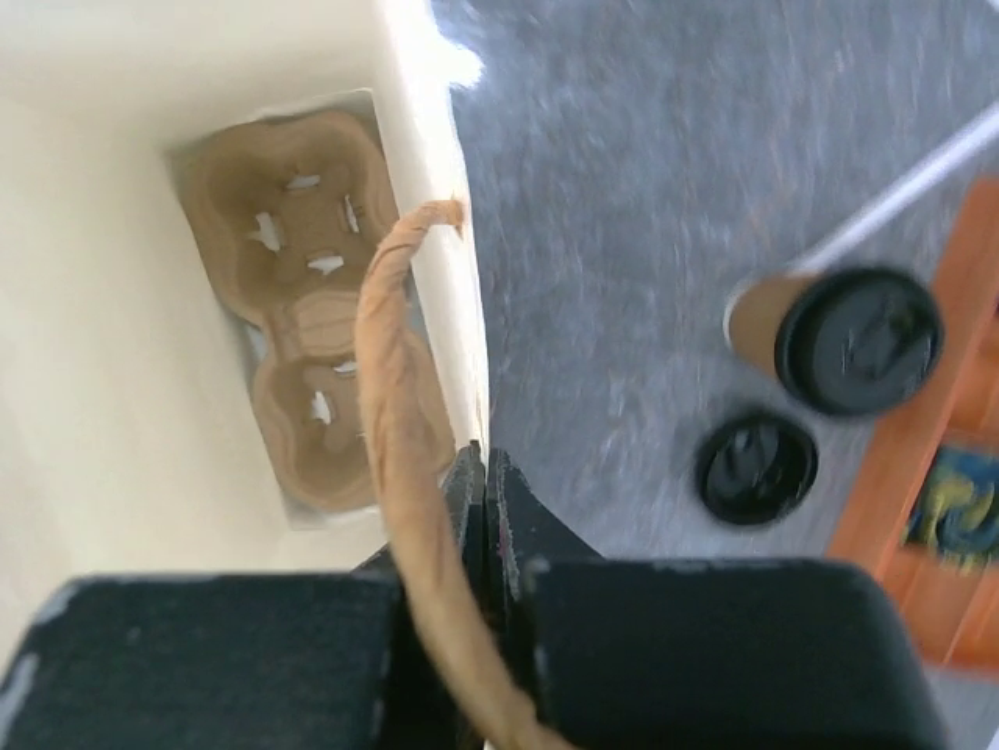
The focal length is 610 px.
### In this picture, how far from the camera is the black lid seen at [859, 347]? Answer in centimeters.
31.3

### Would the black lid seen at [859, 347] go between two walls 4 cm apart? (Y/N)
N

